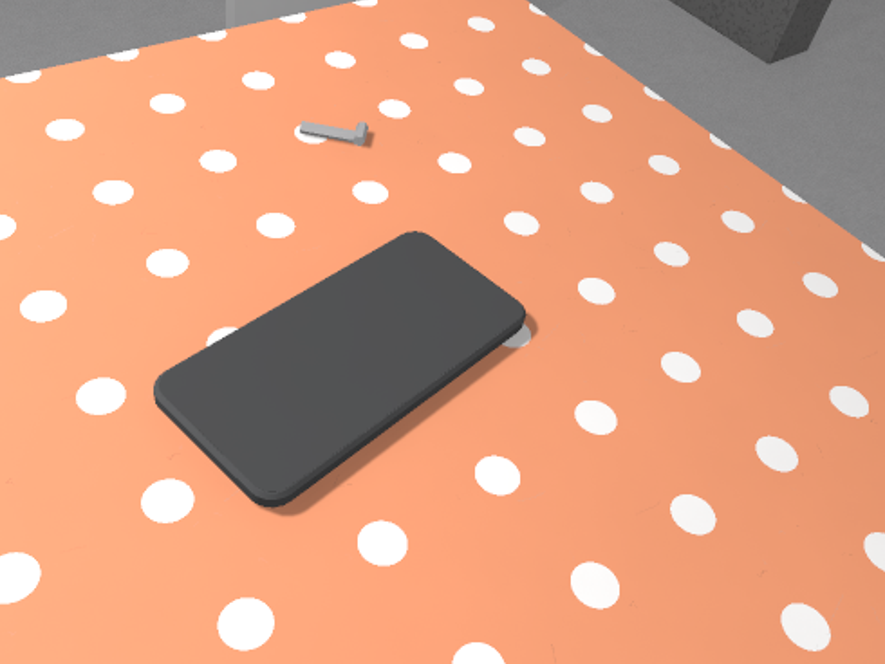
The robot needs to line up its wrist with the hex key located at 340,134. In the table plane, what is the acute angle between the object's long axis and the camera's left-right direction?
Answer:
5 deg
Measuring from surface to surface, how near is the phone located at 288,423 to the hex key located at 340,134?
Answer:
2.9 in
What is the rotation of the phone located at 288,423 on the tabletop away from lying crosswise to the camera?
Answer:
47 deg
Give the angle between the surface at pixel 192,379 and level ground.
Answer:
0 deg
